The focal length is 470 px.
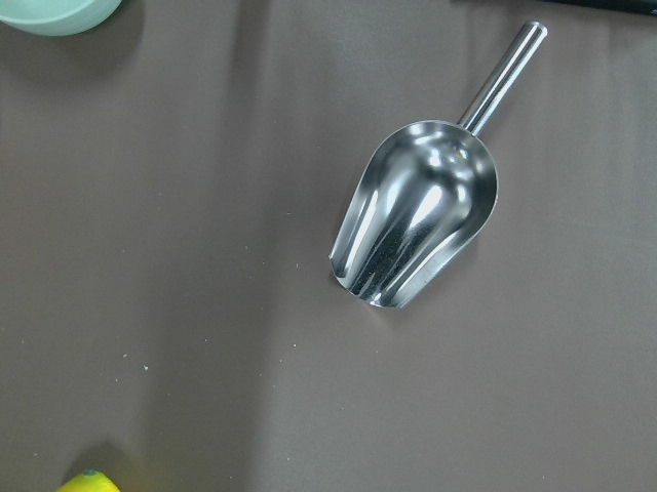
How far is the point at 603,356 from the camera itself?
1.232 feet

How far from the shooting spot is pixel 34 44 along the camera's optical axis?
39.7cm

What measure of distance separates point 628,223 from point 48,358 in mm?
477

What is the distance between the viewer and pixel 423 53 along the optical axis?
0.40m

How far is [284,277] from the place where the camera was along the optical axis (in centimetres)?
38.0

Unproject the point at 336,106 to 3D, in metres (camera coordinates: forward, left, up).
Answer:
(0.394, -0.005, 0.115)

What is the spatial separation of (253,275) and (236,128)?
0.12 metres

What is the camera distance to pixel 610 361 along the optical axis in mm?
375

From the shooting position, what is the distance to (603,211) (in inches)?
15.21

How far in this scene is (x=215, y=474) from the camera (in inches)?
14.41

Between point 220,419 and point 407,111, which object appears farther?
point 407,111

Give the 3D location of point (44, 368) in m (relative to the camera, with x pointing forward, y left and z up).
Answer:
(0.372, 0.224, -0.098)

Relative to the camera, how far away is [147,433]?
14.50 inches

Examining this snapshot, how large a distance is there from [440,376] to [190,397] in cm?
19.7

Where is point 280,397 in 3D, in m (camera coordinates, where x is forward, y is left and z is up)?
(0.372, 0.038, -0.120)

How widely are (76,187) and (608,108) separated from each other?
44.3cm

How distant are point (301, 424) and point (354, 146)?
0.23m

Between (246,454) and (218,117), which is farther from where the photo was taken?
(218,117)

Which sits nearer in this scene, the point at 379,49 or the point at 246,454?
the point at 246,454

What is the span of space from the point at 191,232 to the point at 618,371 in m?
0.36

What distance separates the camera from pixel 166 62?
396mm
